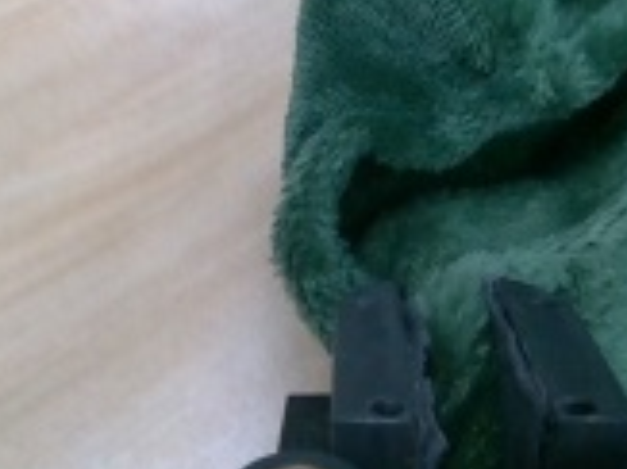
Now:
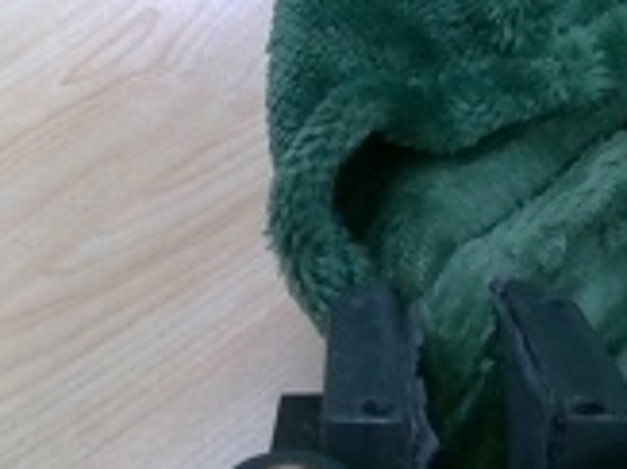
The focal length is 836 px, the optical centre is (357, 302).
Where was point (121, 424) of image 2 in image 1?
[42, 391]
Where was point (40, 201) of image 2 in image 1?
out of view
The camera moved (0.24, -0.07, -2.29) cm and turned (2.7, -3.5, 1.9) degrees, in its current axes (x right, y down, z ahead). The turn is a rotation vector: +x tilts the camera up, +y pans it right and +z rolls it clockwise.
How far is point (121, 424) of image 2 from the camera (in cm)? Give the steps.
Match in image 1: (42, 391)
Lens distortion: small
Corrected for the turn = (42, 391) rotated by (-2.7, 3.5, -1.9) degrees = (101, 438)
Disparity in x = 101 − 121 = -20 px
Pixels from centre = 101 − 357 = -256 px
Depth = (focal length × move right − pixels from centre × move ahead) / disparity = (836 × 0.24 − (-256) × (-2.29)) / (-20) = (200.64 − 586.24) / (-20) = -385.6 / (-20) = 19.3 cm
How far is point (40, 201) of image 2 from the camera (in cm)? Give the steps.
Match in image 1: out of view, so can't triangulate
Estimated depth ≈ 22.1 cm
